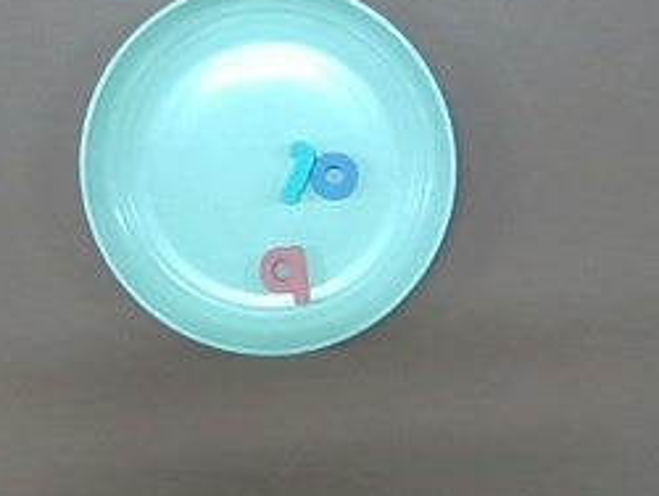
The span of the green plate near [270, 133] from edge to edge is 19.8 centimetres.
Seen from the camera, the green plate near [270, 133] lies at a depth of 55.2 centimetres.
